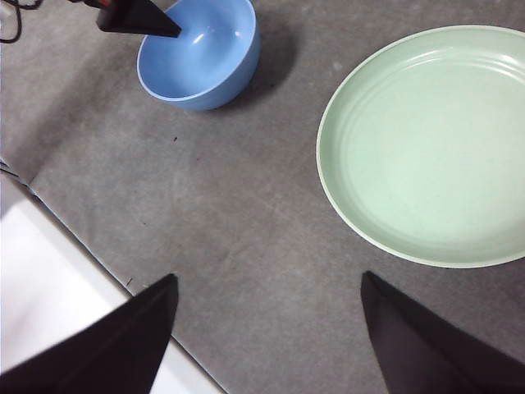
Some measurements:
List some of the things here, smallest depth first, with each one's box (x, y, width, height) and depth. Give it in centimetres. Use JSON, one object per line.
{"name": "light green plate", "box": [317, 25, 208, 243], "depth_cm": 30.7}
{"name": "blue bowl", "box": [137, 0, 123, 110], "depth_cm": 42.3}

